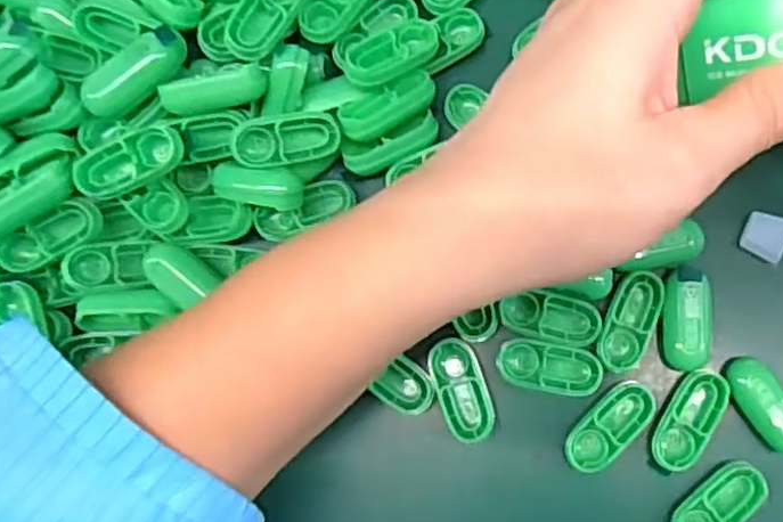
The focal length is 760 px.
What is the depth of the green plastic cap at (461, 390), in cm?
24.6
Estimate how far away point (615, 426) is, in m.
0.242
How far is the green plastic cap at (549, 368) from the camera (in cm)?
24.8
